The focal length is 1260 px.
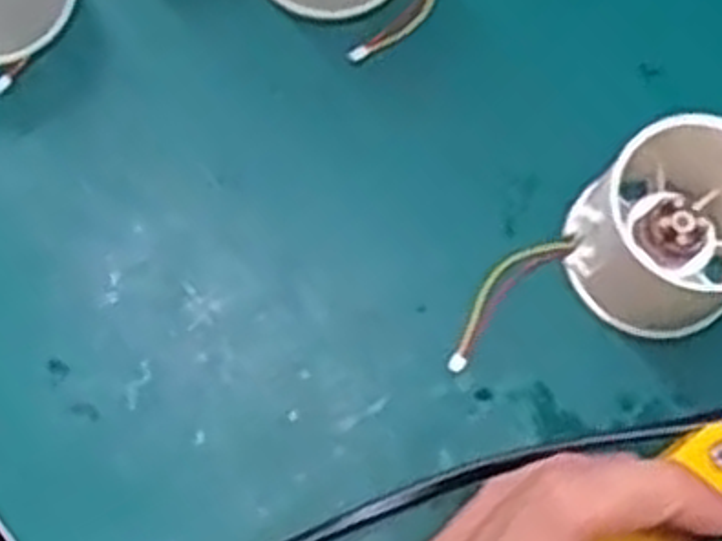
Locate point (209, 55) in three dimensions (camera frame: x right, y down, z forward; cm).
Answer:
(-5.0, -7.1, 41.2)

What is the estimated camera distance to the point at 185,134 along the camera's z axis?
0.406 metres

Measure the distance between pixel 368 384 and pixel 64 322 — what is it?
9.5 centimetres

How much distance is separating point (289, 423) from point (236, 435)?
0.055 feet

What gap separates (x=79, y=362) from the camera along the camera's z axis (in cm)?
38.1

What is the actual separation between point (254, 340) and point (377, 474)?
0.055m

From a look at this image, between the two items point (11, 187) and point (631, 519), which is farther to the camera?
point (11, 187)

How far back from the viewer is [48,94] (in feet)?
1.335

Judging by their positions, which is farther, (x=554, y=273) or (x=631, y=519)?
(x=554, y=273)

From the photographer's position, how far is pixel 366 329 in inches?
15.52

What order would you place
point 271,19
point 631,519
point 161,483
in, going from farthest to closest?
point 271,19 → point 161,483 → point 631,519

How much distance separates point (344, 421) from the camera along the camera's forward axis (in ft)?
1.254

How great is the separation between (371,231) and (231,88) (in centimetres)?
6.6

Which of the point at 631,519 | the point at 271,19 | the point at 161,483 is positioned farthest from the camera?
the point at 271,19

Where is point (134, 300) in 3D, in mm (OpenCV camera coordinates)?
(-70, 9, 388)

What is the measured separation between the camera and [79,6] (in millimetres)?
399

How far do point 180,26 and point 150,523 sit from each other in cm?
16.1

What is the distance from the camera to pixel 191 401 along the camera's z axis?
38.2cm

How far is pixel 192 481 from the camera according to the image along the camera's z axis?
376 millimetres

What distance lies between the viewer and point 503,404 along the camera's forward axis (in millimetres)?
387

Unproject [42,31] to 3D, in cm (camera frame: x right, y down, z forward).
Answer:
(-10.1, -7.6, 39.3)

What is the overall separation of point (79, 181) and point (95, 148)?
12 millimetres
